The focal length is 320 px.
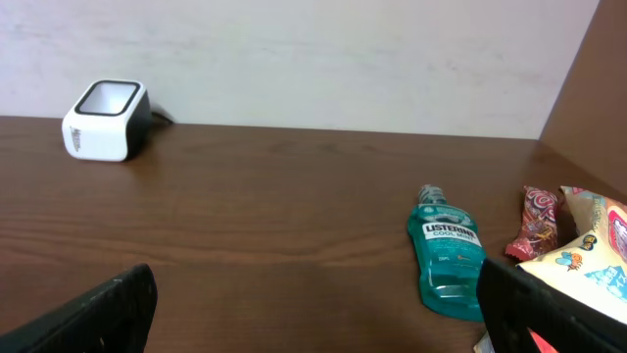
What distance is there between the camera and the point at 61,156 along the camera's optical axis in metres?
0.466

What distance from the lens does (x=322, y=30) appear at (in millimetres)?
540

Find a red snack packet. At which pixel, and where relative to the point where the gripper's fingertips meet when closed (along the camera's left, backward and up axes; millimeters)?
(531, 225), offset (-273, -294, -27)

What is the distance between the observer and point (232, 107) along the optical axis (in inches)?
23.42

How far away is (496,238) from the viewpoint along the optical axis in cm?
38.2

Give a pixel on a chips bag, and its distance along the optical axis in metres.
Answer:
(588, 249), 0.275 metres

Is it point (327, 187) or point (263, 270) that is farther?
point (327, 187)

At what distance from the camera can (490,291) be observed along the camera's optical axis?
8.9 centimetres

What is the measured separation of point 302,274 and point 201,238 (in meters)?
0.118

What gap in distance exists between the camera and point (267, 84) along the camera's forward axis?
1.897 ft

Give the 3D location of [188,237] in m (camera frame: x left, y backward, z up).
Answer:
(0.132, -0.343, -0.068)

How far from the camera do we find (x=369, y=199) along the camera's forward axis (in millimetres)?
433

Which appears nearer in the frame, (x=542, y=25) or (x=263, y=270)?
(x=263, y=270)

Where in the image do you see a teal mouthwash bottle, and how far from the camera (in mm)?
[446,256], 301 mm

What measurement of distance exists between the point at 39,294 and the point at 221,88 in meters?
0.408

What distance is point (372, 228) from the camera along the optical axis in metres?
0.380

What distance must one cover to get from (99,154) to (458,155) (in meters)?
0.586

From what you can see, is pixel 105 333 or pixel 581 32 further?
pixel 581 32

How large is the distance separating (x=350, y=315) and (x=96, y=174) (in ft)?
1.261

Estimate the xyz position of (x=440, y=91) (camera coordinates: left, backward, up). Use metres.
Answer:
(-0.249, -0.607, 0.160)
